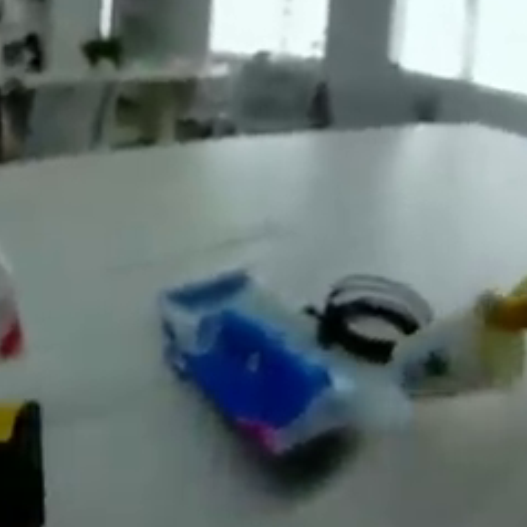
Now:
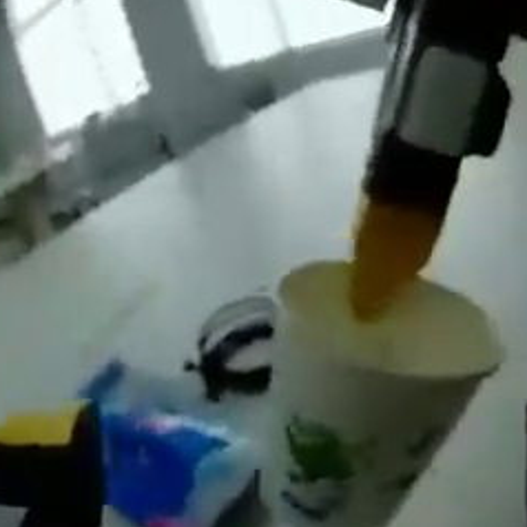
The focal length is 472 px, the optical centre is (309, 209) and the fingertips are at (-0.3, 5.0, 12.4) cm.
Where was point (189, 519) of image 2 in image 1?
[286, 432]
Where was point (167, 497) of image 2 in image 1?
[270, 407]
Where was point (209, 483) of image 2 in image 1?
[317, 411]
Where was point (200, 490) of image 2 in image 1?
[309, 412]
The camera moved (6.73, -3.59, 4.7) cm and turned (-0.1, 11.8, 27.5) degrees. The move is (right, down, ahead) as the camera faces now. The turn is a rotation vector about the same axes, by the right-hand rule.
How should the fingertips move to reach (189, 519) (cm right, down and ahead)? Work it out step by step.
In image 1: (286, 432)
Lens distortion: too large to triangulate
Depth ~ 21.8 cm
Right of the camera ~ -6.8 cm
Down from the camera ~ 17.5 cm
From the fingertips = (right, down, depth) - fingertips = (-6.8, 17.5, 21.8) - (-0.3, 5.0, 12.4) = (-6.5, 12.5, 9.4) cm
Between the fingers? no
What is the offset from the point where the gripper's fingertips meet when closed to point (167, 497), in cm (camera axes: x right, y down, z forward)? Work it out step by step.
In image 1: (270, 407)
Lens distortion: too large to triangulate
Depth ~ 24.4 cm
Right of the camera ~ -8.8 cm
Down from the camera ~ 18.0 cm
From the fingertips = (right, down, depth) - fingertips = (-8.8, 18.0, 24.4) - (-0.3, 5.0, 12.4) = (-8.5, 13.0, 12.0) cm
Between the fingers? no
